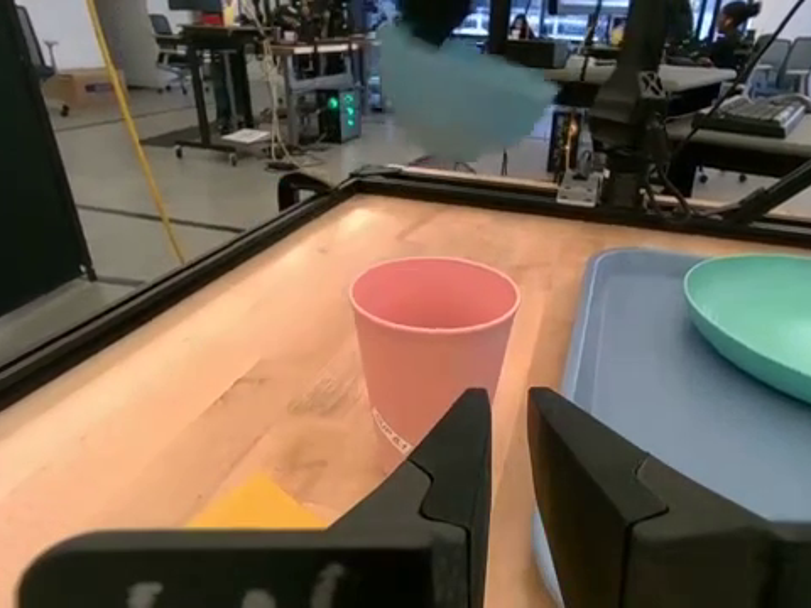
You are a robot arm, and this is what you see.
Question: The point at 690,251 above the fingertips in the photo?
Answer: yes

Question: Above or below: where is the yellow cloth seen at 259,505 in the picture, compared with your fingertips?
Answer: below

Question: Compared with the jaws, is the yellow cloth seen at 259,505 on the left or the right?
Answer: left

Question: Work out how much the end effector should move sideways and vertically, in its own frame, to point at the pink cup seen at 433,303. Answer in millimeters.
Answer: left: 22, down: 43

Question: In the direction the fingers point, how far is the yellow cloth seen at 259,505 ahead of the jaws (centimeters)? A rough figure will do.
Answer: 11

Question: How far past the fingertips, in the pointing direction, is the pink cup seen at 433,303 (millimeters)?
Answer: 185

